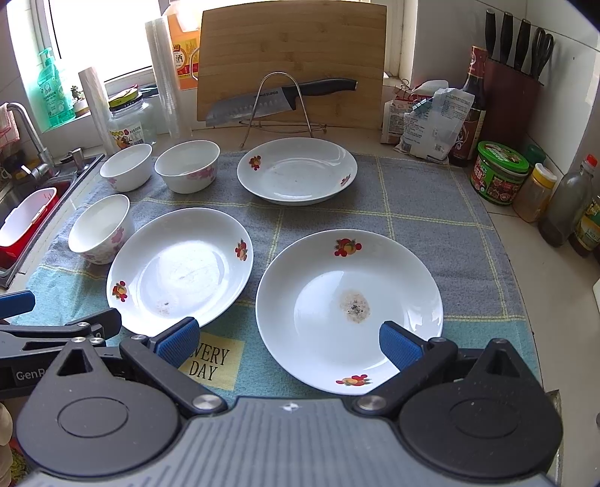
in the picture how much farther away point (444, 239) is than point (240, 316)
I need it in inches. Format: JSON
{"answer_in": 2.1}

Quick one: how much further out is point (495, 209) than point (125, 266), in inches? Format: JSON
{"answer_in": 2.7}

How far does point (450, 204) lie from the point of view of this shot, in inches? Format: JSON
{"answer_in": 14.9}

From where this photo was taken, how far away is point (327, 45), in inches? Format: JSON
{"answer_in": 14.8}

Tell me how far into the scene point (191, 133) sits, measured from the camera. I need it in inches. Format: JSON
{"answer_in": 21.5}

